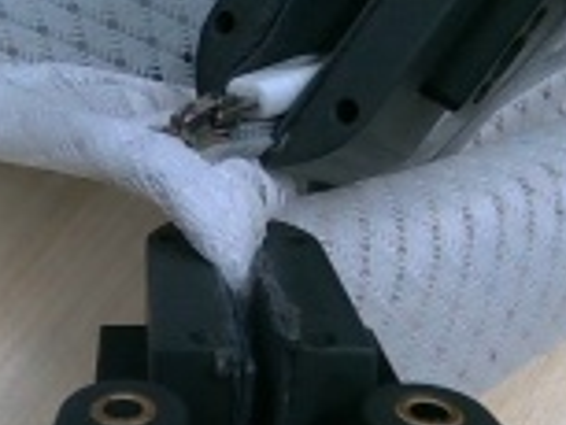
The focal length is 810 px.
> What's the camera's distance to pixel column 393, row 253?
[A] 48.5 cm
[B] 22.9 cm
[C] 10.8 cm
[C]
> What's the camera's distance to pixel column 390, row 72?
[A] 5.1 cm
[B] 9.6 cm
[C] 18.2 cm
[B]
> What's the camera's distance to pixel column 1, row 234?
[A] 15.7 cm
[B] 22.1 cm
[A]
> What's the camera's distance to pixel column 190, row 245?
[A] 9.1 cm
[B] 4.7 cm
[A]
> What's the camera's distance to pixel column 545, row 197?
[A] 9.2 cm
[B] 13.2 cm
[B]
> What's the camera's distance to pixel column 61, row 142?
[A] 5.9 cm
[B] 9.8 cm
[B]
